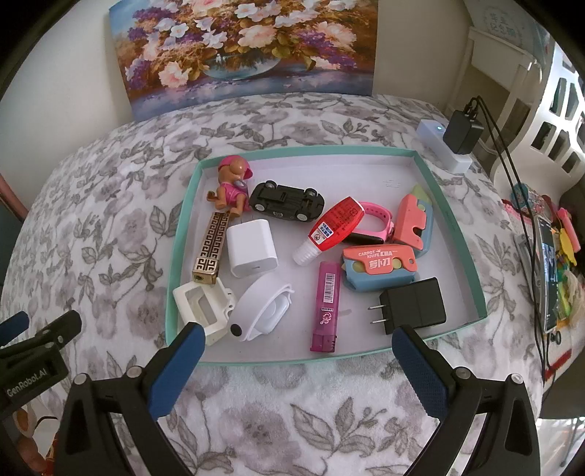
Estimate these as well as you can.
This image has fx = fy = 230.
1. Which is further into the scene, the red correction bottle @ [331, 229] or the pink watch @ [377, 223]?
I think the pink watch.
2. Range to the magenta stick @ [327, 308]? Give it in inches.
The depth is 7.1 inches.
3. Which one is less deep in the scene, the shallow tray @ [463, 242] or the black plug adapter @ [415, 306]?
The black plug adapter sits closer.
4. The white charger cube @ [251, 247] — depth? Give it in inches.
Around 7.5 inches.
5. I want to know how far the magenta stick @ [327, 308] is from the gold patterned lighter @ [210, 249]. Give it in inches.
~4.4 inches
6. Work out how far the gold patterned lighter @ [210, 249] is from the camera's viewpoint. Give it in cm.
Roughly 18.7 centimeters from the viewpoint.
